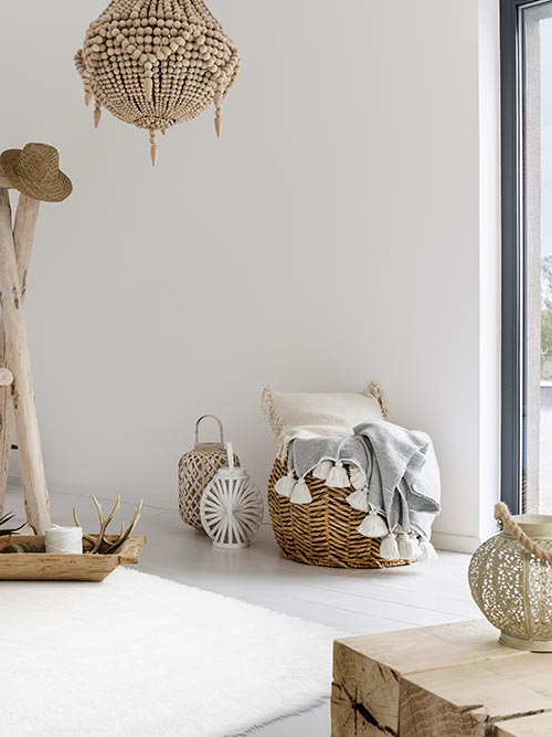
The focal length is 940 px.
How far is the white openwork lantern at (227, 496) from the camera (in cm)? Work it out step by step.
Opposite edges: (228, 442), (228, 549)
Physical size ≈ 38.6 cm
Apparent size = 549 - 442 = 107 px
Depth = focal length * physical size / apparent size = 940 * 38.6 / 107 = 339.1 cm
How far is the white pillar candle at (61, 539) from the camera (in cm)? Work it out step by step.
Opposite edges: (44, 538), (83, 538)
Physical size ≈ 11.7 cm
Apparent size = 83 - 44 = 39 px
Depth = focal length * physical size / apparent size = 940 * 11.7 / 39 = 282.0 cm
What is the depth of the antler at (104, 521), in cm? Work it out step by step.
Opposite edges: (72, 516), (141, 516)
Physical size ≈ 21.6 cm
Apparent size = 141 - 72 = 69 px
Depth = focal length * physical size / apparent size = 940 * 21.6 / 69 = 294.3 cm
